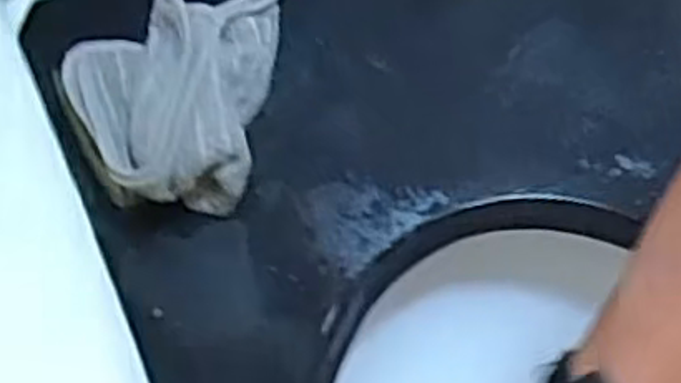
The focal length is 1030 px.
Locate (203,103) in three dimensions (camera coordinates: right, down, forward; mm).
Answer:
(-71, -46, 536)

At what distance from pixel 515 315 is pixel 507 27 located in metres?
0.168

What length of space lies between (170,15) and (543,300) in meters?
0.268

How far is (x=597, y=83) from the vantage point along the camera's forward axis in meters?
0.583

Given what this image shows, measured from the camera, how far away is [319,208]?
56.4 centimetres

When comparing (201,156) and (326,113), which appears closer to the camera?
(201,156)

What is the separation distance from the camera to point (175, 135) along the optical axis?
525 mm

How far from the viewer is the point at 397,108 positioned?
583 millimetres

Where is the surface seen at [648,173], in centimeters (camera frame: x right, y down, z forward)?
(17.0, -1.0, 56.5)

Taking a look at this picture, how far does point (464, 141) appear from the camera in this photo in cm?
57.7

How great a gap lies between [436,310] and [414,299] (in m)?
0.017

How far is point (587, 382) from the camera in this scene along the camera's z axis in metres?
0.336

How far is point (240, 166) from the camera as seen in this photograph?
1.754ft

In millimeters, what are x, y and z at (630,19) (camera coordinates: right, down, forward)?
(169, -101, 596)

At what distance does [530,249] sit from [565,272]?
0.027 metres

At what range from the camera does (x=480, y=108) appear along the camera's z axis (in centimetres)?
58.3

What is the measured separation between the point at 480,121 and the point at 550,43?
64 mm

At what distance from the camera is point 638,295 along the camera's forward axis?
332 millimetres

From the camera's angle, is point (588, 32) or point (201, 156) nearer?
point (201, 156)

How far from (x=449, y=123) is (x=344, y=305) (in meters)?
0.121
